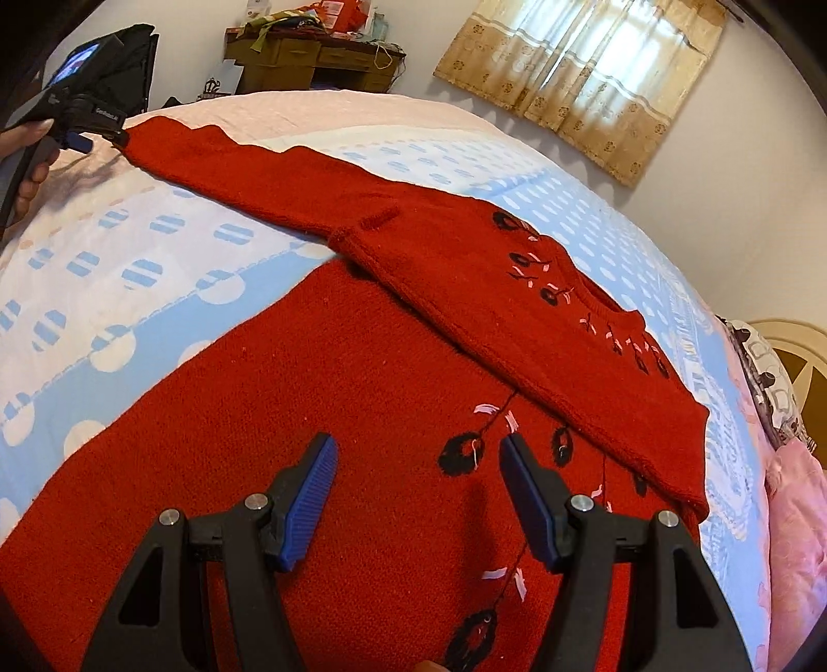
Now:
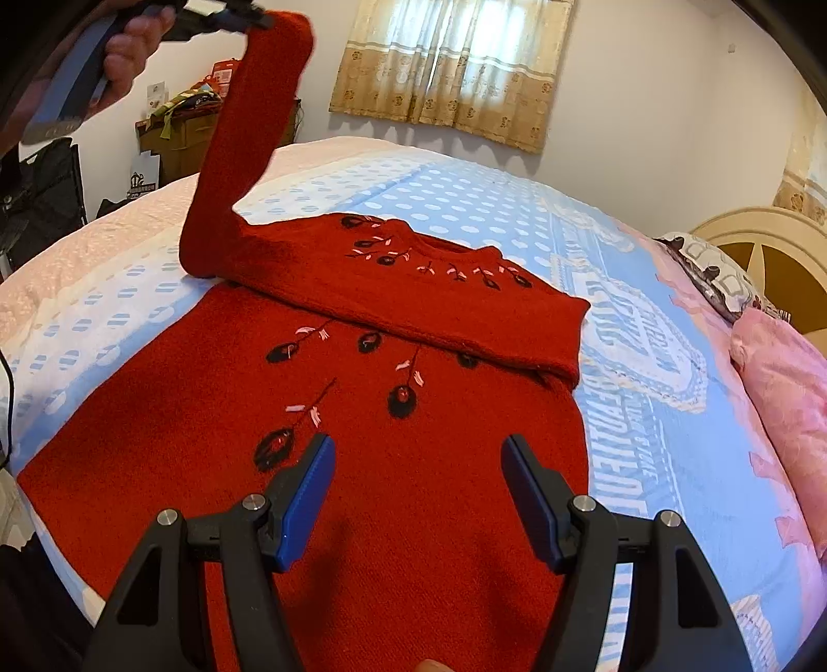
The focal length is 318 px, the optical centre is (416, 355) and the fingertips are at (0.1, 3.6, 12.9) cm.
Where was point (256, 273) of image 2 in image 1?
[396, 263]
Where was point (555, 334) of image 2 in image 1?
[695, 456]
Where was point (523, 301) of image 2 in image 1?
[666, 398]
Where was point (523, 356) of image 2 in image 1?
[673, 481]
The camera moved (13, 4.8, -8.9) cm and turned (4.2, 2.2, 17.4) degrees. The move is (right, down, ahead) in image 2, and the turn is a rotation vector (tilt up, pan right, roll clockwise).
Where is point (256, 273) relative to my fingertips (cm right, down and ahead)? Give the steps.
Match in image 1: (396, 263)
Lens distortion: too large to triangulate
Depth by eye: about 28.6 cm
Right of the camera: about -16.3 cm
Down from the camera: about -8.4 cm
From the fingertips = (right, down, depth) - fingertips = (-16.3, -8.4, 28.6) - (0.1, 3.6, 12.9) = (-16.4, -12.0, 15.7) cm
Would the fingertips close on that exact spot? no
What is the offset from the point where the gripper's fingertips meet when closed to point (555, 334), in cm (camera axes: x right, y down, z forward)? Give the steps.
Match in image 1: (695, 456)
Lens distortion: too large to triangulate
Depth by eye: about 28.4 cm
Right of the camera: about 13.4 cm
Down from the camera: about -2.0 cm
From the fingertips = (right, down, depth) - fingertips = (13.4, -2.0, 28.4) - (0.1, 3.6, 12.9) = (13.3, -5.6, 15.5) cm
Would the fingertips close on that exact spot? no
